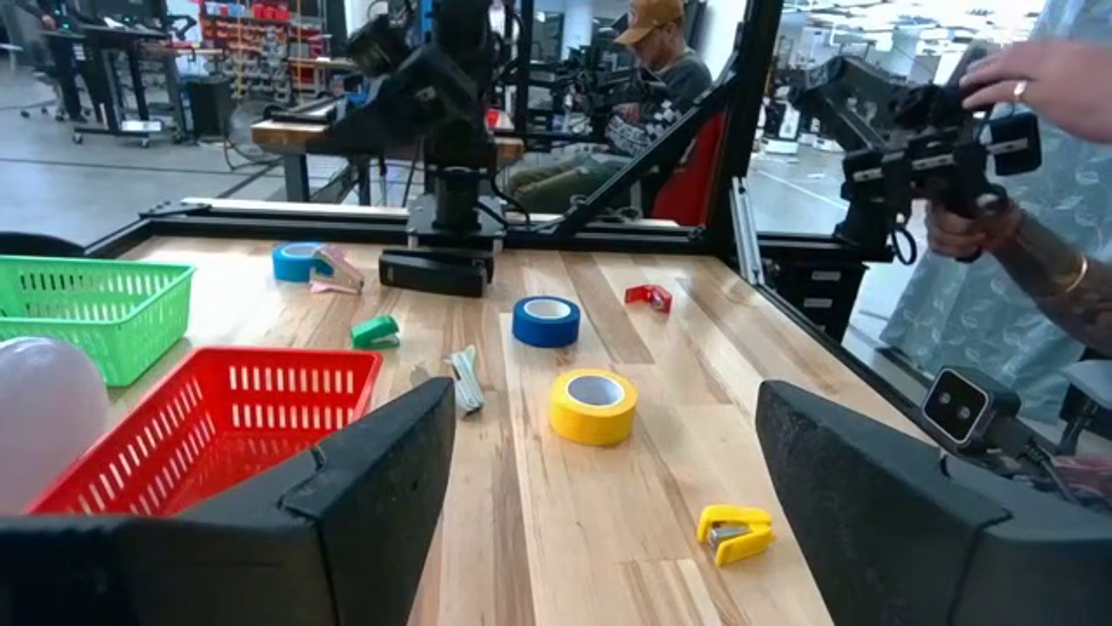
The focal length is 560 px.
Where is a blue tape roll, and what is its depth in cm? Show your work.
Pixel: (546, 315)
Edges: (513, 321), (579, 321)
Size in the image = 579 - 513 = 66 px
Actual size ≈ 6.2 cm
Depth = focal length · actual size / size in the image = 560 · 6.2 / 66 = 52.6 cm
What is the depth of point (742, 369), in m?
0.518
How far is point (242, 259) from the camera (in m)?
0.668
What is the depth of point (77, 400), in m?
0.294
